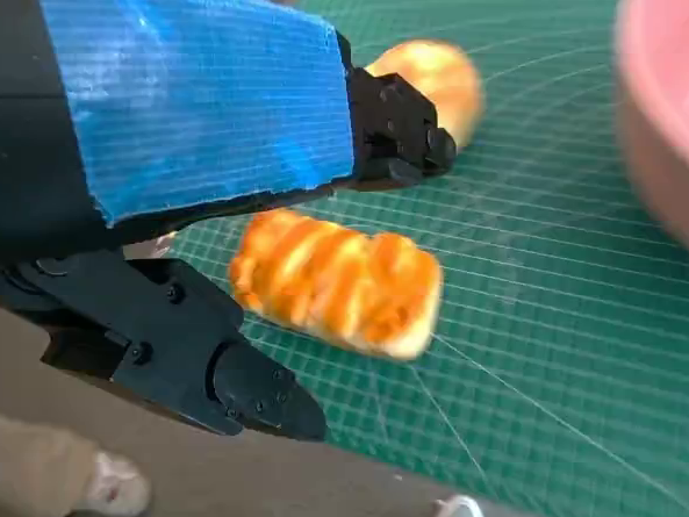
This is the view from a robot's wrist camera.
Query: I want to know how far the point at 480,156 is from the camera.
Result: Roughly 0.268 m.
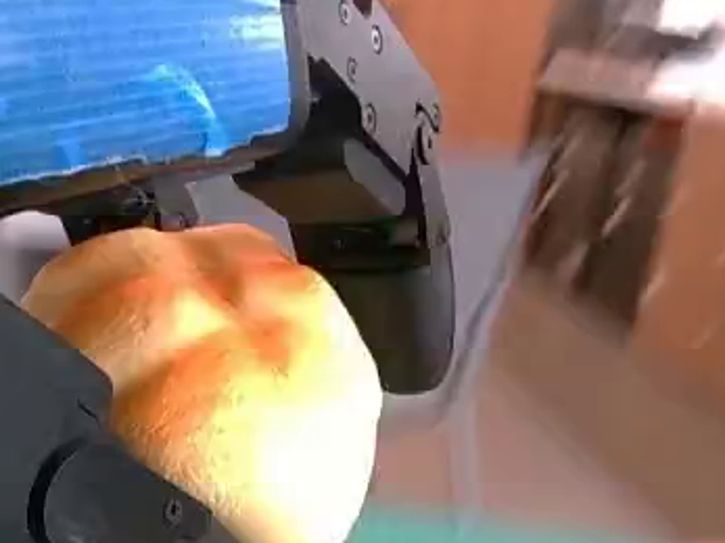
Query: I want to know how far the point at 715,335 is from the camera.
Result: Roughly 1.925 m.
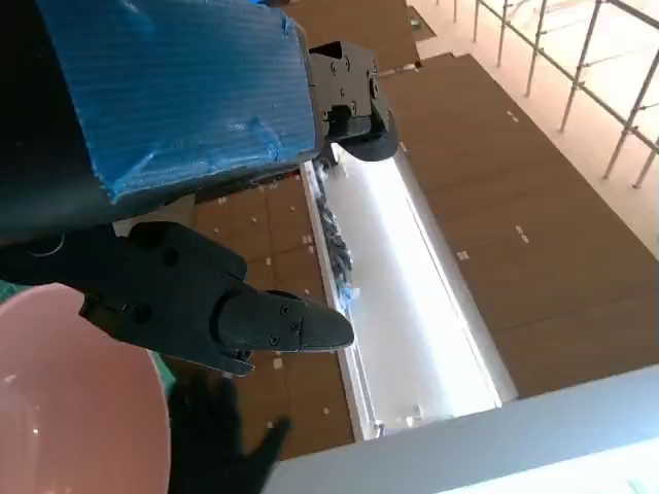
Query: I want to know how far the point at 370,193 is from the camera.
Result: Roughly 2.779 m.
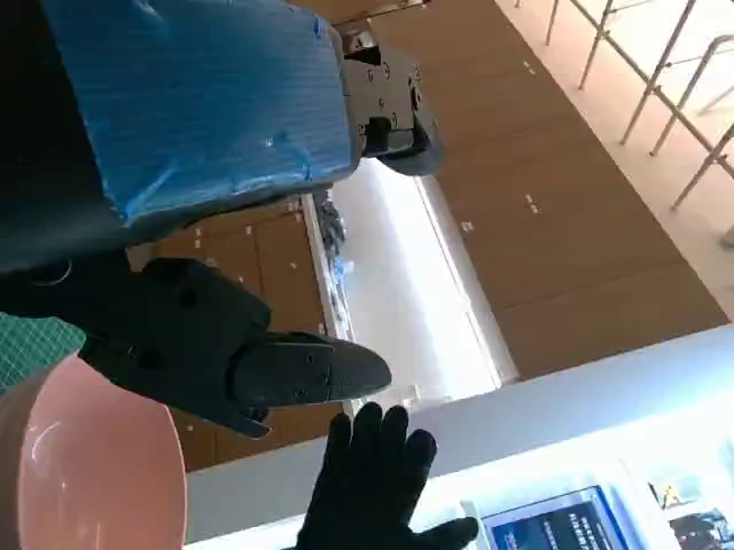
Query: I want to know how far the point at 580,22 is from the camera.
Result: Roughly 3.251 m.
